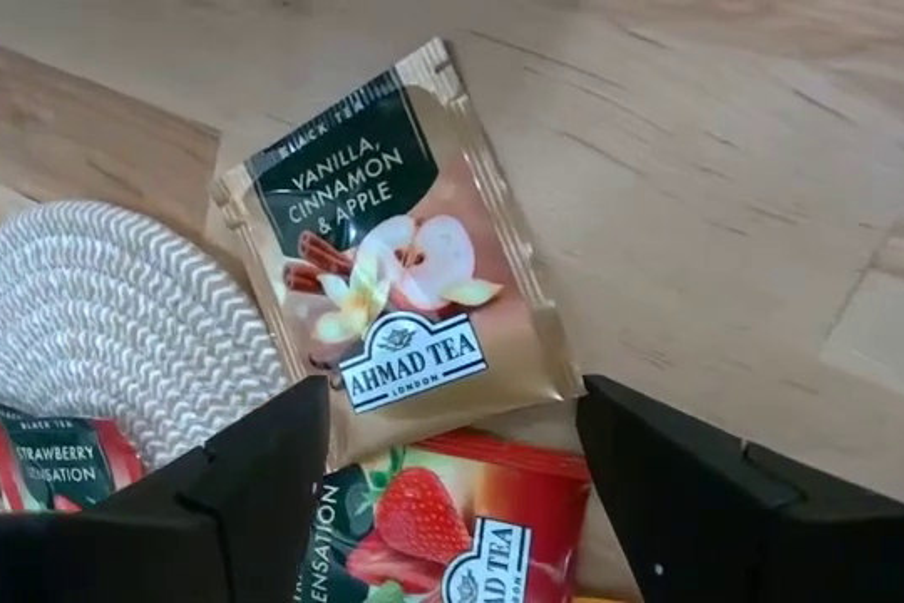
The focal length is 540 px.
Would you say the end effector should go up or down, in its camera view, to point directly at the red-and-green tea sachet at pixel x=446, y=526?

Down

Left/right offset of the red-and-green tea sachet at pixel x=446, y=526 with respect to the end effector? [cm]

Left 0.3 centimetres

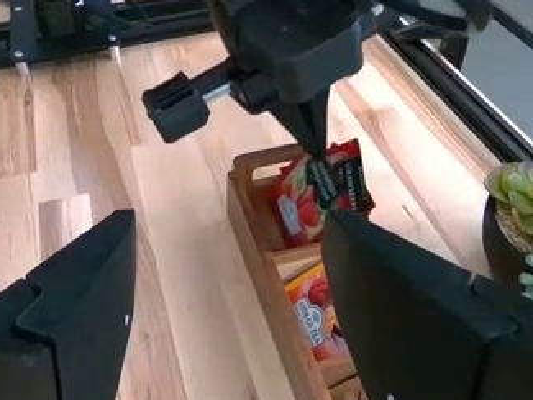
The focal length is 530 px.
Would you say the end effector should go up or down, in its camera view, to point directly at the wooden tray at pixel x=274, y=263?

Down

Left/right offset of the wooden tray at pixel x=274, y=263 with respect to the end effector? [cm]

Right 4.6 centimetres

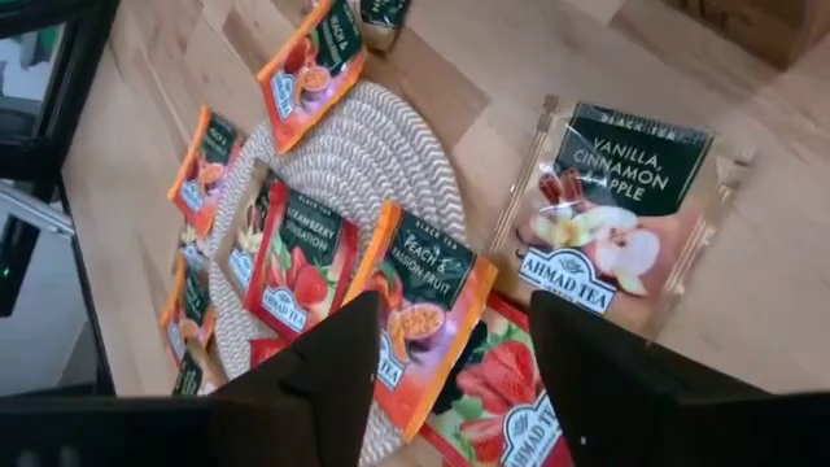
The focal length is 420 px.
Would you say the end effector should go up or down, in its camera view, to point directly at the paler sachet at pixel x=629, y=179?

Up

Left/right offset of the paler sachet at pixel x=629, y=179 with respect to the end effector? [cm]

Right 5.6 centimetres

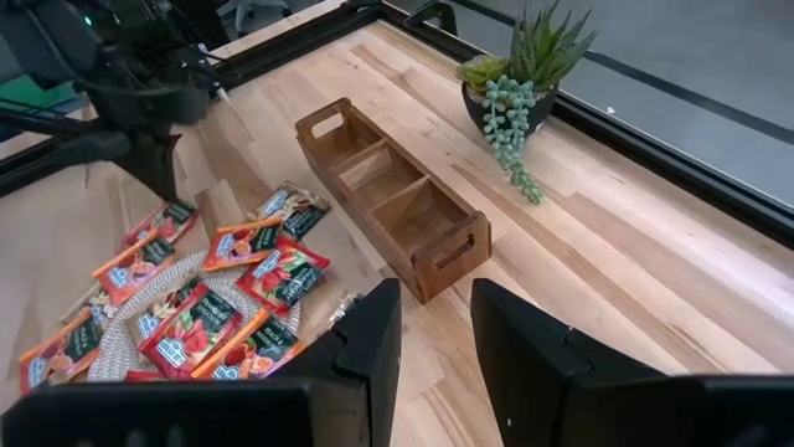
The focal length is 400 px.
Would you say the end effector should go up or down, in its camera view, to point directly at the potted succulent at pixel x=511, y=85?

Up

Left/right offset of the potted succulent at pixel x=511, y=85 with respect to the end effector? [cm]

Right 9.3 centimetres

